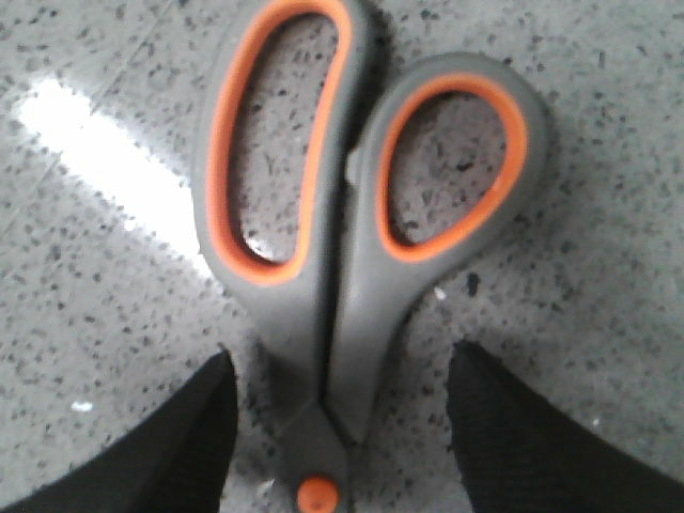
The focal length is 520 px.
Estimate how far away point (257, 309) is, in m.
0.122
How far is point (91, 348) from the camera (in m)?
0.133
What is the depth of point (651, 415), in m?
0.131
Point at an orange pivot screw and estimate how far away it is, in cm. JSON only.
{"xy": [319, 497], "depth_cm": 12.8}
